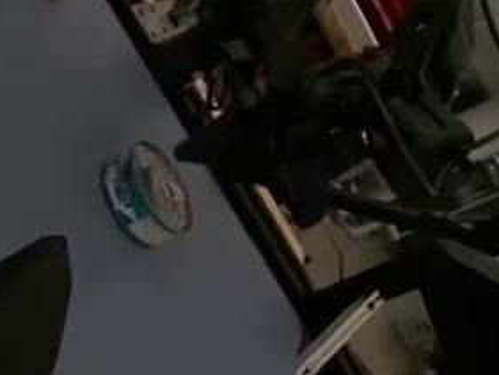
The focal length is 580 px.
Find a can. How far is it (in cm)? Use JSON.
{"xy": [146, 191], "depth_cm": 46.7}
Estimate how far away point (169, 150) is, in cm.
64.1
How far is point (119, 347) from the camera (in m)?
0.400
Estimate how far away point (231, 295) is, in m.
0.603
